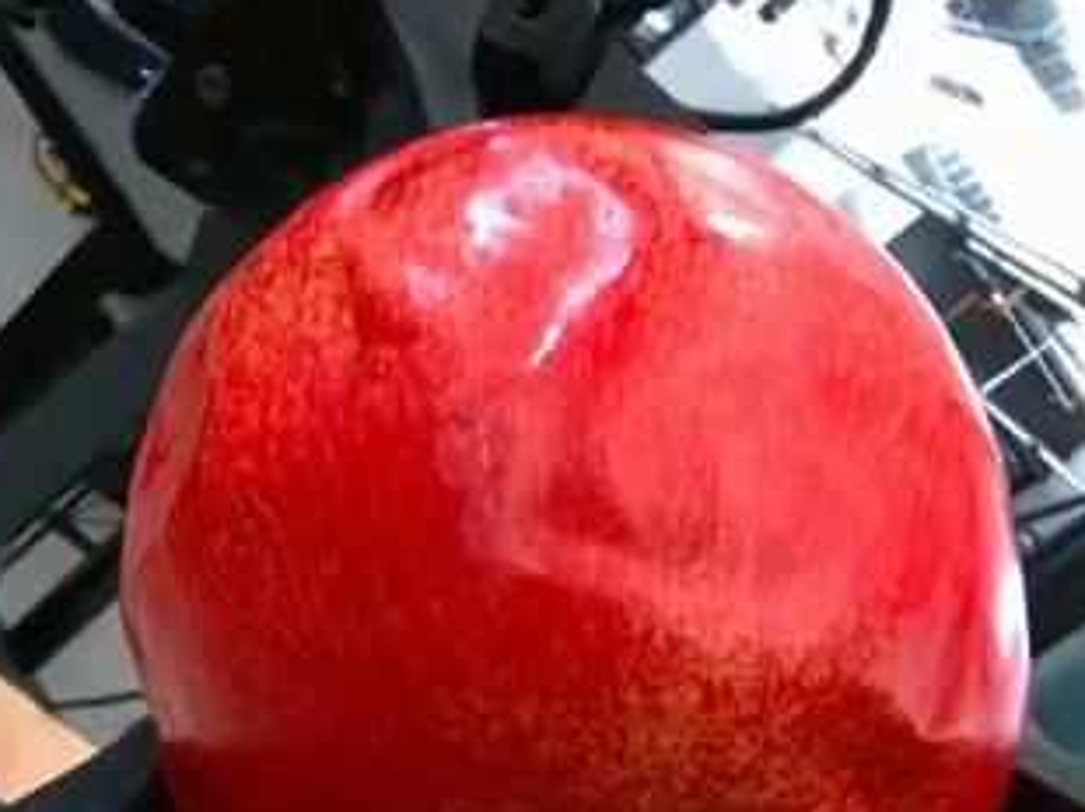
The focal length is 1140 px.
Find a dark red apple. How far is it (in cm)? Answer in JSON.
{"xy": [575, 582], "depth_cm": 7.3}
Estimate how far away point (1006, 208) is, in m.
4.081
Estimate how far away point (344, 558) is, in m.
0.076
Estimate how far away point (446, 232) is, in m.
0.081
